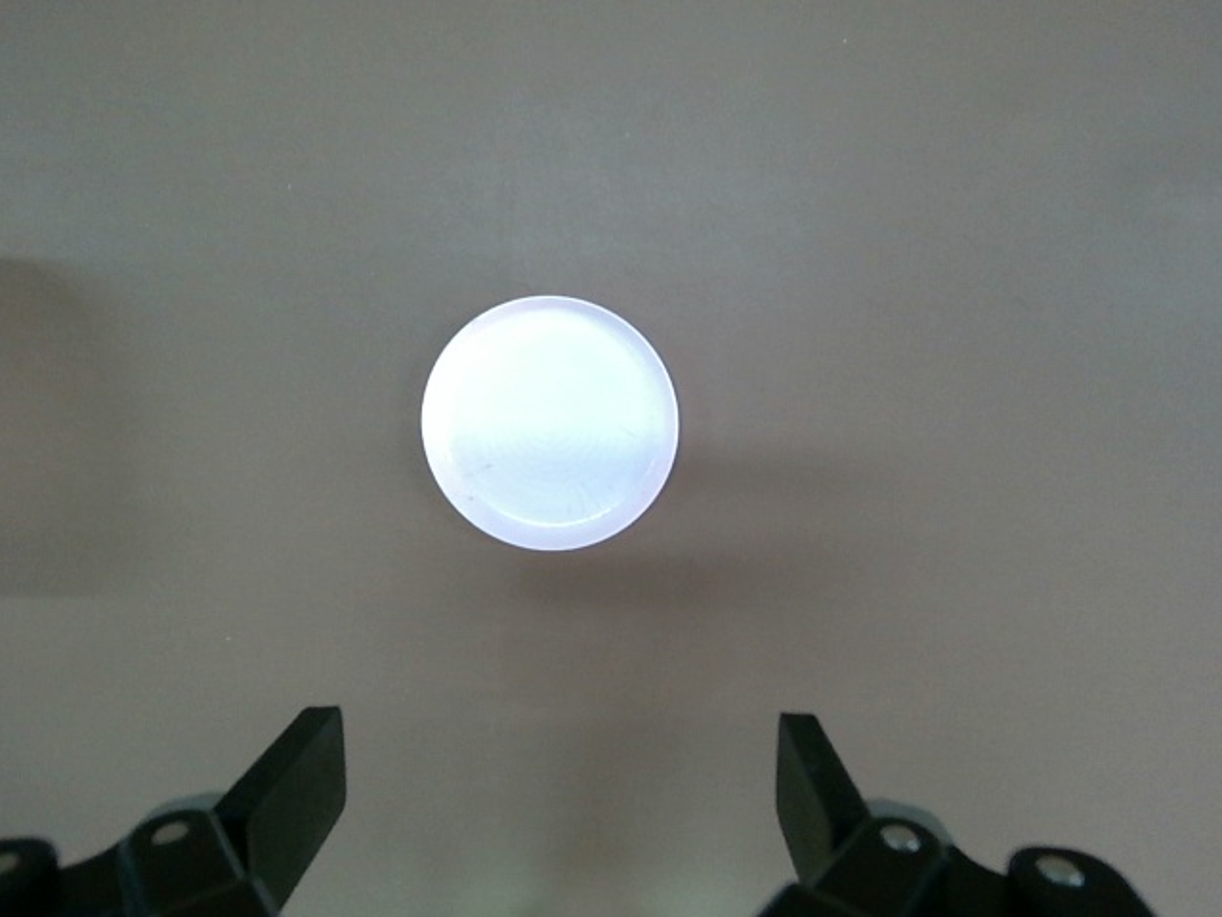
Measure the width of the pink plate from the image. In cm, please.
18.7
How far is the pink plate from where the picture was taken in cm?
54.6
